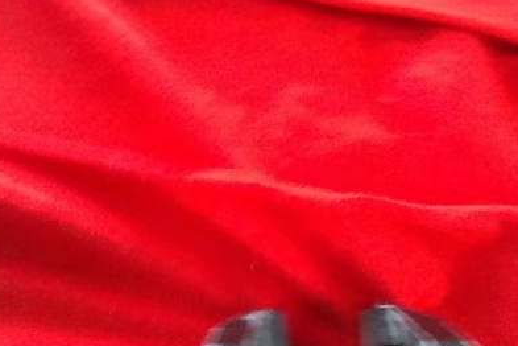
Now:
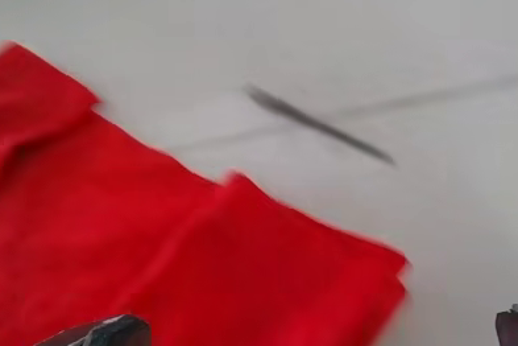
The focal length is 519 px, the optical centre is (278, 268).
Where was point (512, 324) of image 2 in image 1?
on the gripper
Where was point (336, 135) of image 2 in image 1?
out of view
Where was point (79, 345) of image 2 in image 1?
on the gripper
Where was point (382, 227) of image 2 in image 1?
out of view
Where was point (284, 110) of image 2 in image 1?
out of view
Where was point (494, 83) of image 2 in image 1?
out of view
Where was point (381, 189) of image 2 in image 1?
out of view
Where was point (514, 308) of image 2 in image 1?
on the gripper
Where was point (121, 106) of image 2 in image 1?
out of view
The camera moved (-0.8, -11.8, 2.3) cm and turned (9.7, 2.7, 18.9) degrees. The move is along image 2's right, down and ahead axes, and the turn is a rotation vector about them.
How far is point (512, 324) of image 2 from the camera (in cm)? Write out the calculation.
In image 1: it moves with the camera, so can't triangulate
Estimated depth ~ 9.5 cm
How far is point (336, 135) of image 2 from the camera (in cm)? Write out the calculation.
In image 1: out of view, so can't triangulate
Estimated depth ~ 21.1 cm
